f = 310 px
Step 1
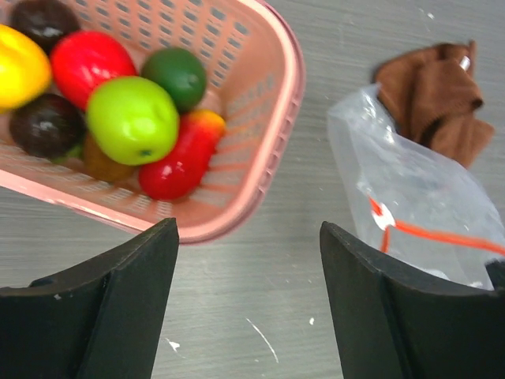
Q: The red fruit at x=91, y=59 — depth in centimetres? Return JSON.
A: {"value_cm": 28.5}
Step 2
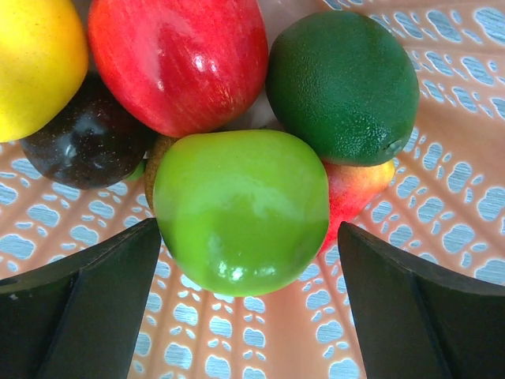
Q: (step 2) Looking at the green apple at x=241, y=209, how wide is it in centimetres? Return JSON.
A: {"value_cm": 7.3}
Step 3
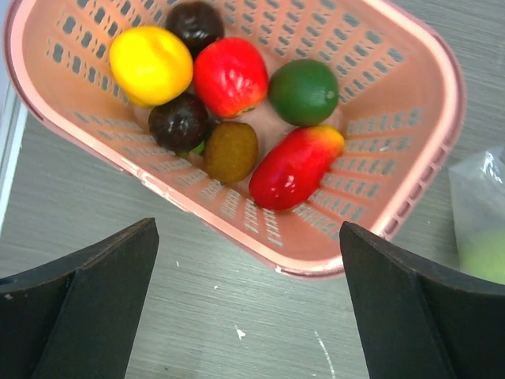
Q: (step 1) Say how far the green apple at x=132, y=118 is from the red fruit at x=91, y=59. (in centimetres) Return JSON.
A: {"value_cm": 8.5}
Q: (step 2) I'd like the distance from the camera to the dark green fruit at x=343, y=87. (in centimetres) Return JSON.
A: {"value_cm": 13.3}
